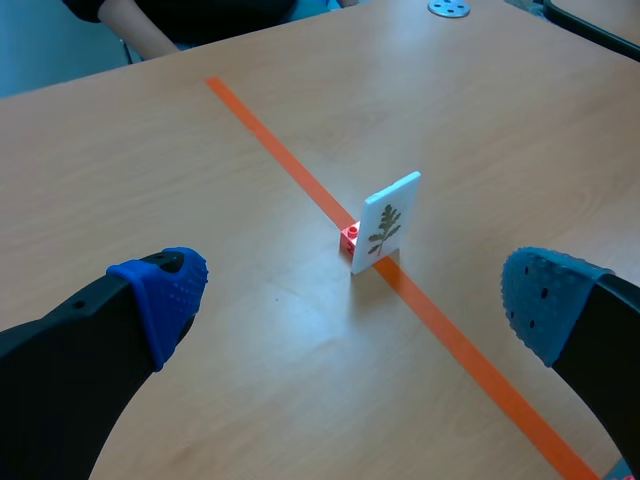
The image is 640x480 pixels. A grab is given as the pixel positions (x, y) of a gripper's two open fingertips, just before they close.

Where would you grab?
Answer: [[340, 228], [428, 202]]

